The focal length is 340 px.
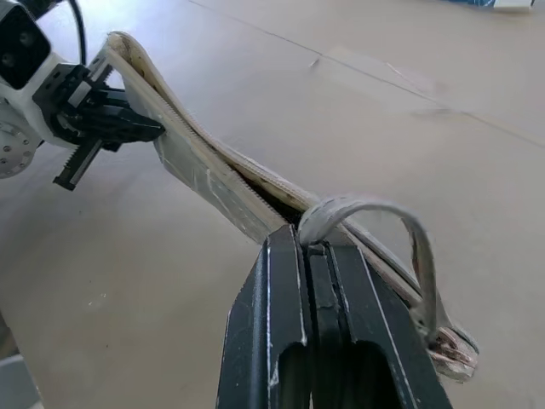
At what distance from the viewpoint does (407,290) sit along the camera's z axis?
0.298 ft

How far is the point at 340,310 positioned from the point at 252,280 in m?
0.019

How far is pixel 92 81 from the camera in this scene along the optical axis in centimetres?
23.6

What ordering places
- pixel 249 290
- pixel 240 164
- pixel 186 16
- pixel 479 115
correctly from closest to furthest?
pixel 249 290 → pixel 240 164 → pixel 479 115 → pixel 186 16

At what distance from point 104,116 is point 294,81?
21.4 cm

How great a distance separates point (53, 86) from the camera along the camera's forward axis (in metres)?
0.232

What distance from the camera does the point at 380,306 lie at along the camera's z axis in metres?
0.063

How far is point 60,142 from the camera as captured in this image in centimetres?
25.6

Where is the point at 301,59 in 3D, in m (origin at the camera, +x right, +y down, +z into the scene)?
(0.038, -0.170, 0.393)

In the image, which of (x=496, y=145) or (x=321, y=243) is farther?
(x=496, y=145)

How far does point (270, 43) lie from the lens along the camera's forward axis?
1.383ft

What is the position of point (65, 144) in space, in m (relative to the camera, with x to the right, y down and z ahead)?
(-0.159, -0.046, 0.258)

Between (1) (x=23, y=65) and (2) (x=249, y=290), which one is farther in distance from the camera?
(1) (x=23, y=65)

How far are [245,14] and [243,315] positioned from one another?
51.0 centimetres

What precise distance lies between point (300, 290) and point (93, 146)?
234 millimetres

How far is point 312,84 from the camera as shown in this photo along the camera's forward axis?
0.361 m

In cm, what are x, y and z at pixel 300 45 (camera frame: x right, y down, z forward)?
(3.9, -19.5, 41.0)

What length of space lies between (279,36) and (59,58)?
0.277 m

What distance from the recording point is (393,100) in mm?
329

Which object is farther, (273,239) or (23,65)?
(23,65)

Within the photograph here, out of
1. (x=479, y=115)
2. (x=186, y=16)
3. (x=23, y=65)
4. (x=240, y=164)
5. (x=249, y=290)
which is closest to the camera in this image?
(x=249, y=290)

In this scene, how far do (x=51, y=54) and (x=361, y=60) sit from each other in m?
0.301

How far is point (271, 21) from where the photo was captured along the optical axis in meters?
0.454
